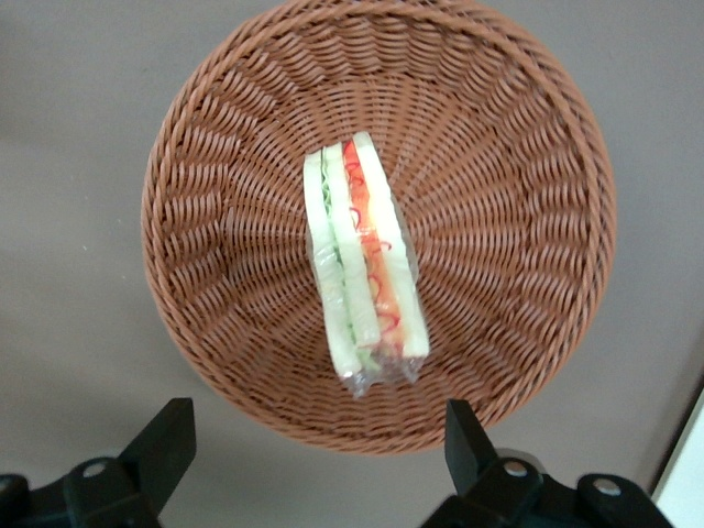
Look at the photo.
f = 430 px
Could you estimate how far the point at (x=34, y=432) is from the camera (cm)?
36.0
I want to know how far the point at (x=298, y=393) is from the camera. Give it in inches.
12.2
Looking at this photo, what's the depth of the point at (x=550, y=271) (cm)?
28.5
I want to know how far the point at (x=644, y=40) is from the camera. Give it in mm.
286
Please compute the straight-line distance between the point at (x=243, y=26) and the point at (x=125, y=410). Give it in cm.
30.7
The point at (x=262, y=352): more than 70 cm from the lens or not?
no
